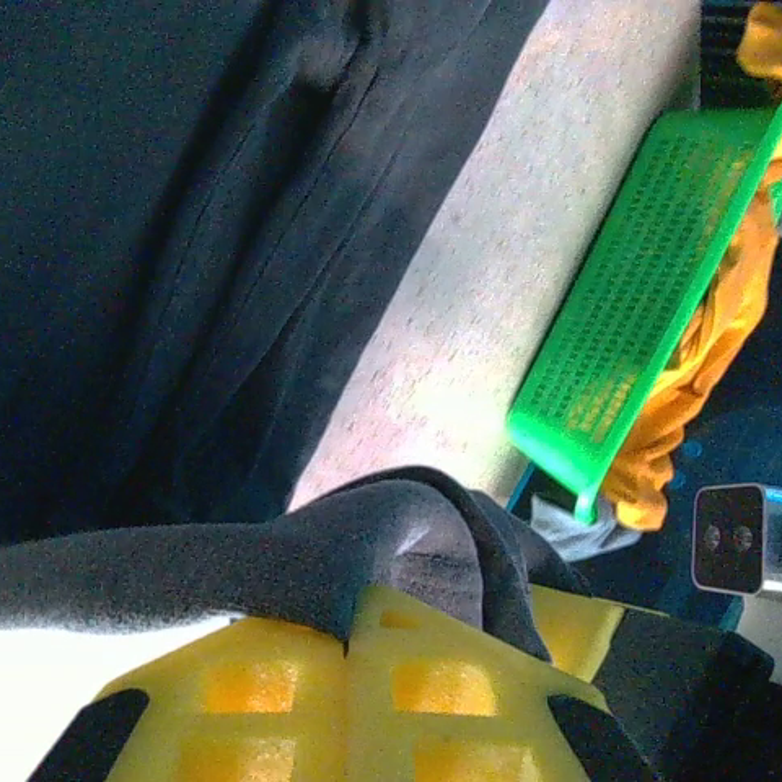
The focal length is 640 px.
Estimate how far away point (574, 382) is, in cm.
51.0
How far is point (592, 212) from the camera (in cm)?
50.3
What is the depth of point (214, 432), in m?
0.26
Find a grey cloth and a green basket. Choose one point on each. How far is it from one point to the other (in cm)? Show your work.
Grey cloth: at (577, 541), depth: about 56.5 cm
Green basket: at (701, 163), depth: about 47.7 cm
Difference across the image: about 31.3 cm
Depth difference = 56.5 - 47.7 = 8.8 cm
Straight-line distance = sqrt(difference across the image^2 + depth difference^2) = sqrt(31.3^2 + 8.8^2) = 32.5 cm
